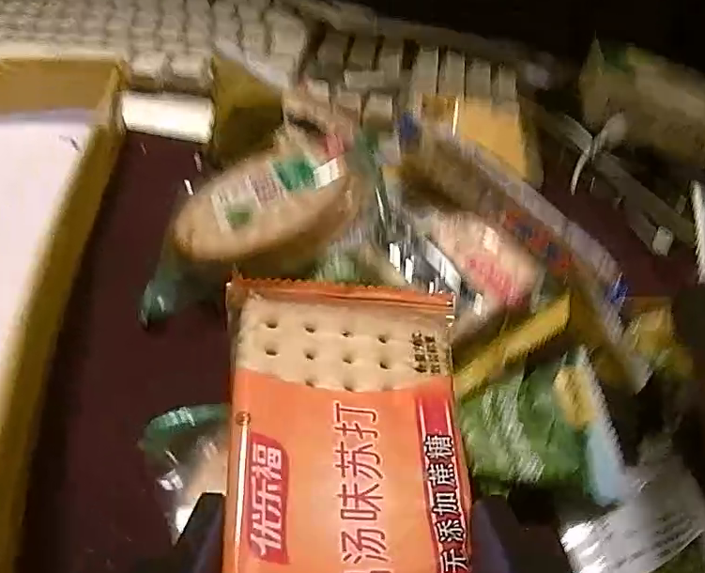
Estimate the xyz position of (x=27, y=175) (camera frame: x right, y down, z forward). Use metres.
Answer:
(-0.161, -0.060, 0.254)

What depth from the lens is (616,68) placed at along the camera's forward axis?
349 millimetres

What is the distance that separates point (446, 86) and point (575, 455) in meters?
0.255

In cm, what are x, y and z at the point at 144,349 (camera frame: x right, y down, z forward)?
(-7.5, 2.1, 19.8)

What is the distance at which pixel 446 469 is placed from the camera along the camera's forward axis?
12.6 cm

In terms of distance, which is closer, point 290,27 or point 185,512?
point 185,512

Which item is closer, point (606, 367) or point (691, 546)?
point (691, 546)

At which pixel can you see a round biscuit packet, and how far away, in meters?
[261,206], 0.217 meters

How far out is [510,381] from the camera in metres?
0.197

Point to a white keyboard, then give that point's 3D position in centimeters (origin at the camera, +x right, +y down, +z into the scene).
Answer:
[131,25], at (-14.2, -17.6, 33.6)

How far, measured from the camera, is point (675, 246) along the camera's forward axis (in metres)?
0.319

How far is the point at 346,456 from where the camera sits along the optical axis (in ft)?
0.407

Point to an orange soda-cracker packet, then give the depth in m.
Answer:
(345, 478), 0.120 m

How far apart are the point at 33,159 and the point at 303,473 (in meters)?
0.239

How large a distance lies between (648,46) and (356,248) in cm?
33.5

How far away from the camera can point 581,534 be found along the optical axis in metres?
0.178

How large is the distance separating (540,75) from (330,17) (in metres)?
0.173

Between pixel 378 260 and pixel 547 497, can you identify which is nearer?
pixel 547 497

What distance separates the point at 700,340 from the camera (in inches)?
5.39

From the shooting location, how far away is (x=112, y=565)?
0.458 ft
